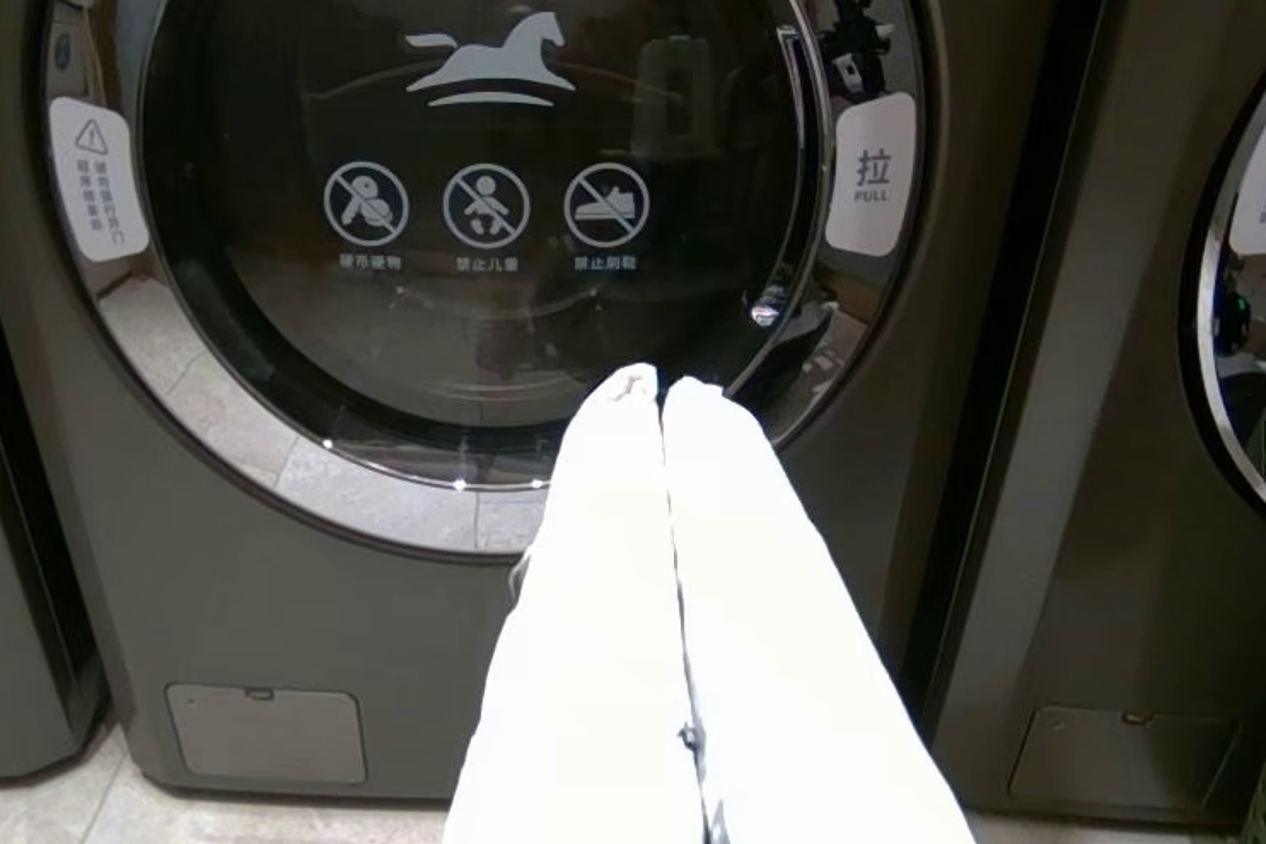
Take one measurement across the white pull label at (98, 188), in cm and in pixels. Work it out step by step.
True size ≈ 9.3 cm
Edge pixels: (81, 100), (112, 258)
Size in pixels = sqrt((112 - 81)^2 + (258 - 100)^2) = 161 px
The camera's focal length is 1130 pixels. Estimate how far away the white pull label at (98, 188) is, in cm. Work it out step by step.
Distance from the camera = focal length * true size / size in pixels = 1130 * 9.3 / 161 = 65.3 cm
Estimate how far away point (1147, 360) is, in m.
0.721
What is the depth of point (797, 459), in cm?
78.2
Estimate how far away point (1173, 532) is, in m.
0.787
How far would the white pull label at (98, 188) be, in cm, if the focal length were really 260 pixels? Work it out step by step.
Distance from the camera = focal length * true size / size in pixels = 260 * 9.3 / 161 = 15.0 cm
